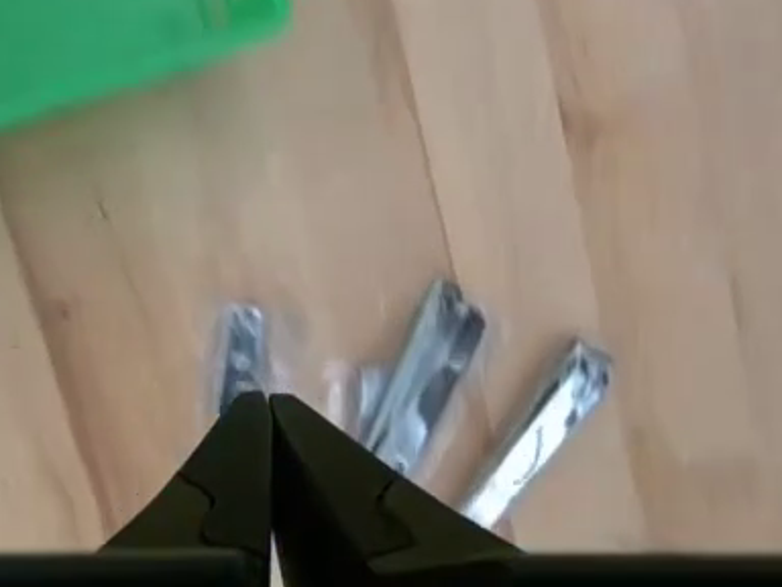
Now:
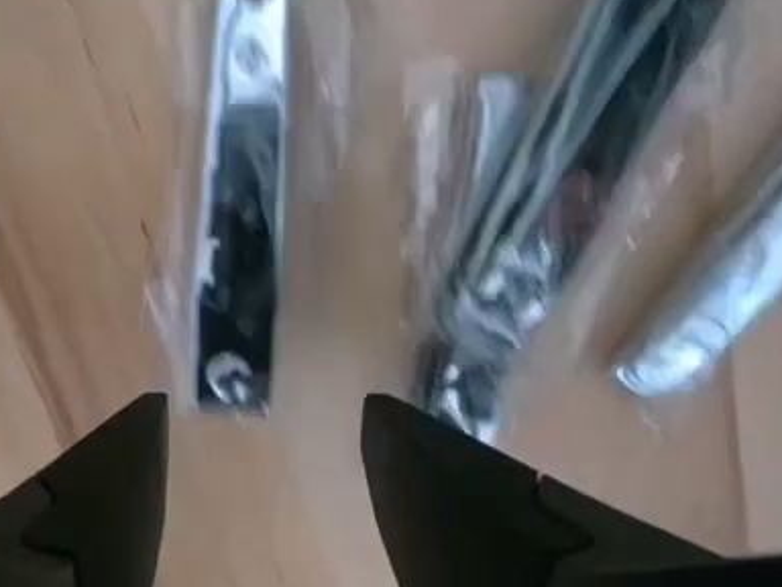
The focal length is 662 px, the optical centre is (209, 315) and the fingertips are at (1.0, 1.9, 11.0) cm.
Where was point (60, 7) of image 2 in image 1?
[137, 324]
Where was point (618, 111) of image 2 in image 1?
[433, 388]
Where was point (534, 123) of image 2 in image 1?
[390, 392]
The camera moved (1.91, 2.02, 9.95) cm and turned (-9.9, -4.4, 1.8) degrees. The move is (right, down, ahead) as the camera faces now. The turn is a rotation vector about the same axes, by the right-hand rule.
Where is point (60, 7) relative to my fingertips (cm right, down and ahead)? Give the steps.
Match in image 1: (137, 324)
Lens distortion: small
Corrected for the turn = (137, 324) rotated by (9.9, 4.4, -1.8) degrees = (186, 210)
Parallax in y = 210 − 7 = 203 px
Pixels from centre = 210 − 315 = -105 px
Depth = (focal length × move down − pixels from centre × move ahead) / parallax = (662 × 2.02 − (-105) × 9.95) / 203 = (1337.24 − (-1044.75)) / 203 = 2381.99 / 203 = 11.7 cm
Right of the camera = (x − centre x) × depth / focal length = (60 − 209) × 11.7 / 662 = -2.6 cm
Down from the camera = (y − centre y) × depth / focal length = (7 − 315) × 11.7 / 662 = -5.4 cm
Offset = (right, down, depth) − fingertips = (-2.6, -5.4, 11.7) − (1.0, 1.9, 11.0) = (-3.6, -7.3, 0.7) cm
Between the fingers? no
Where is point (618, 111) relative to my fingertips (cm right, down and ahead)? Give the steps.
Match in image 1: (433, 388)
Lens distortion: small
Corrected for the turn = (433, 388) rotated by (9.9, 4.4, -1.8) degrees = (491, 266)
Parallax in y = 266 − 111 = 155 px
Pixels from centre = 266 − 315 = -49 px
Depth = (focal length × move down − pixels from centre × move ahead) / parallax = (662 × 2.02 − (-49) × 9.95) / 155 = (1337.24 − (-487.55)) / 155 = 1824.79 / 155 = 11.8 cm
Right of the camera = (x − centre x) × depth / focal length = (618 − 209) × 11.8 / 662 = 7.3 cm
Down from the camera = (y − centre y) × depth / focal length = (111 − 315) × 11.8 / 662 = -3.6 cm
Offset = (right, down, depth) − fingertips = (7.3, -3.6, 11.8) − (1.0, 1.9, 11.0) = (6.3, -5.5, 0.8) cm
Between the fingers? no
